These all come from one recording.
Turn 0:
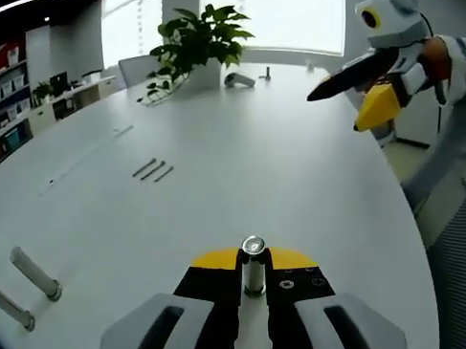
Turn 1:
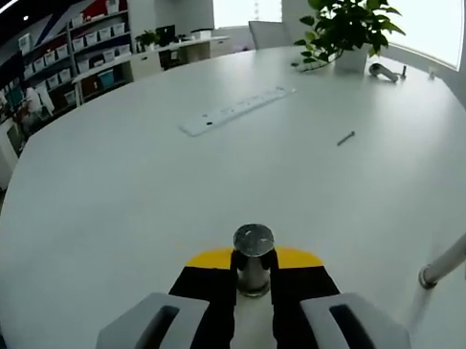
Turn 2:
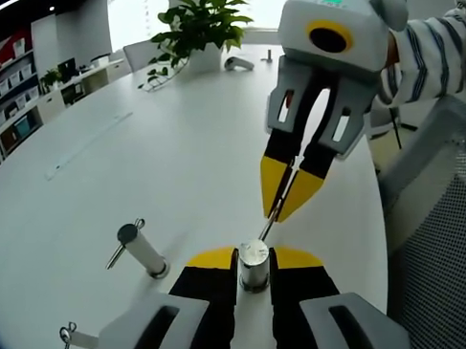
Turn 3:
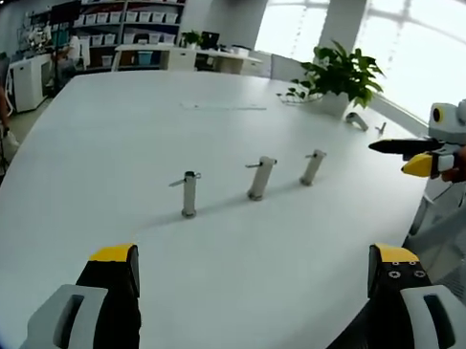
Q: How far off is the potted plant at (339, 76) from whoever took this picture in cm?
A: 74.0
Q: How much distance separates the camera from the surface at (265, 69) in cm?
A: 355.4
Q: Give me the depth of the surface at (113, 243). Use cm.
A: 19.0
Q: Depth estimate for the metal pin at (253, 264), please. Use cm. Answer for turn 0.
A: 11.4
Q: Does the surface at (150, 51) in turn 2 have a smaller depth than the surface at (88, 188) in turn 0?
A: No.
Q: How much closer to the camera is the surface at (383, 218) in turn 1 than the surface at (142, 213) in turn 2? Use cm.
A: 7.2
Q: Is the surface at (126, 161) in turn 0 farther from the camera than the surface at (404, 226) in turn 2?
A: Yes.
